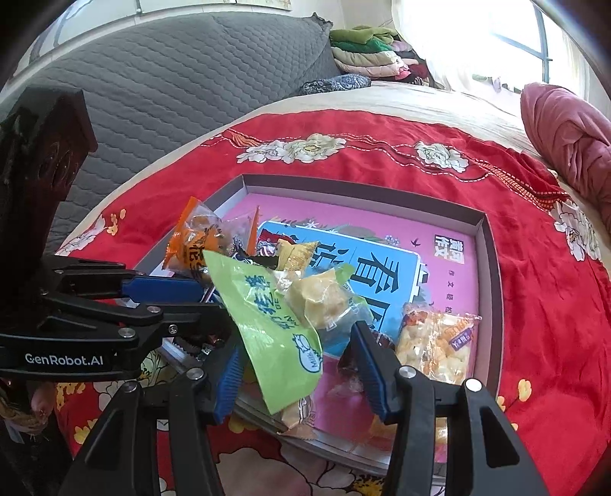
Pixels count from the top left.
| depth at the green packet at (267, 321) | 10 centimeters |
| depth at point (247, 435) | 12 centimeters |
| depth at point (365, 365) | 9 centimeters |
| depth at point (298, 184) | 27 centimeters |
